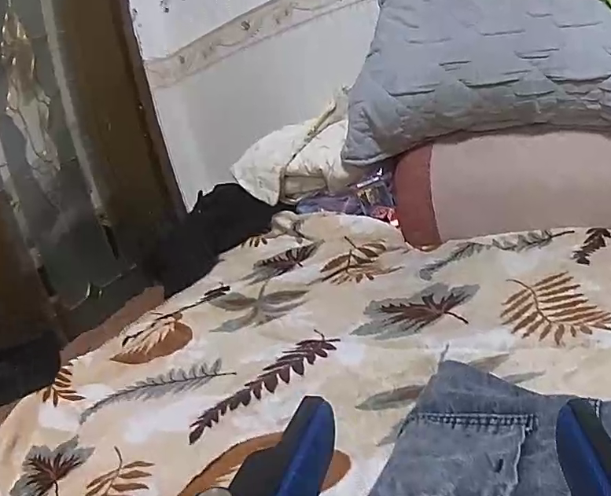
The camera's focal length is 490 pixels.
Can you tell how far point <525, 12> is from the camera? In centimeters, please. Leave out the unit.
70.3
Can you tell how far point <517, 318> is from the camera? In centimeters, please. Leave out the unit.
50.3
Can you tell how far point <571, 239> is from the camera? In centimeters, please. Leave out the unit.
63.5
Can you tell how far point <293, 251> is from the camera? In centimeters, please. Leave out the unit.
90.2
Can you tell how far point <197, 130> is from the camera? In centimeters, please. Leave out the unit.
152.9
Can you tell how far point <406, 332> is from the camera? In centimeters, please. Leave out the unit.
55.9
